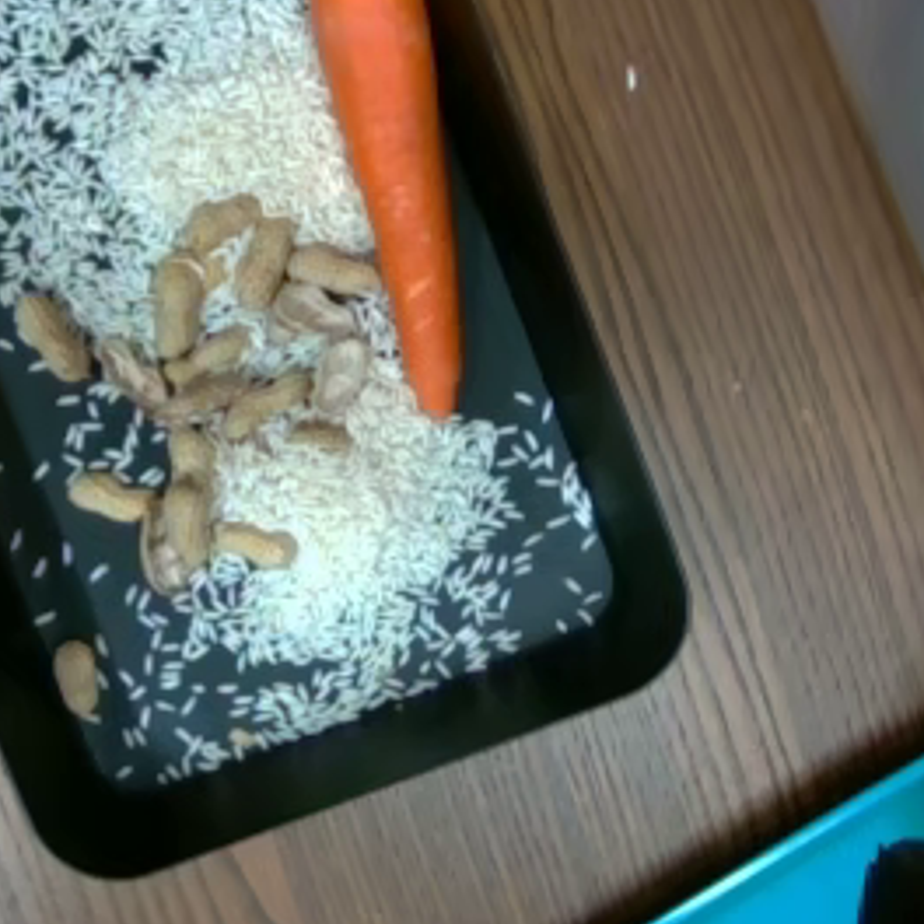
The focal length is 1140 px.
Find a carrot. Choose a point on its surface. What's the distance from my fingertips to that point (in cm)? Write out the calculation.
Where the fingertips would meet: pixel (310, 884), depth: about 9.5 cm
Carrot: pixel (369, 5), depth: about 29.6 cm
Forward = object depth - fingertip depth = 29.6 - 9.5 = 20.1 cm
Right of the fingertips: about 1.3 cm
Down from the fingertips: about -15.8 cm
Total distance = sqrt(forward^2 + right^2 + down^2) = sqrt(20.1^2 + 1.3^2 + (-15.8)^2) = 25.6 cm
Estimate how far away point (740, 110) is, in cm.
33.0
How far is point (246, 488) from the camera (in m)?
0.33
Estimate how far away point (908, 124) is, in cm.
30.7
